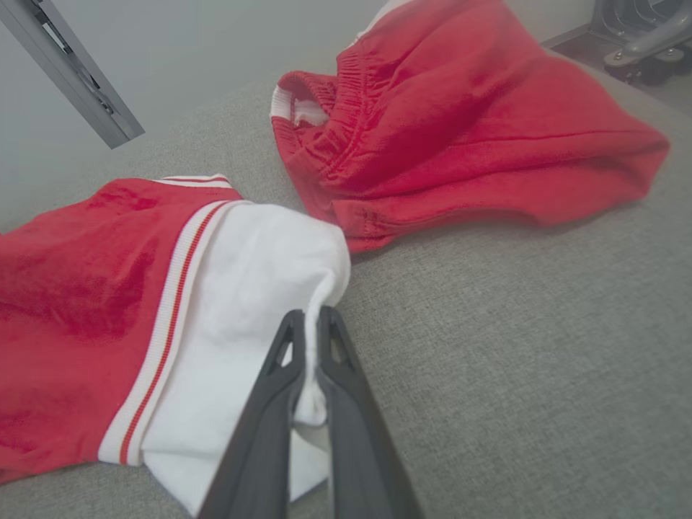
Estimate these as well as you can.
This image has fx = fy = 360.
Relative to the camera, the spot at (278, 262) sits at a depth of 11 centimetres.
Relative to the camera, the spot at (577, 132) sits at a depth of 16 centimetres.
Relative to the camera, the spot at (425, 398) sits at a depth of 13 centimetres.
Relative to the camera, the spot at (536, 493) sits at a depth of 11 centimetres.
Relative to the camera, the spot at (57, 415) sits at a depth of 13 centimetres.
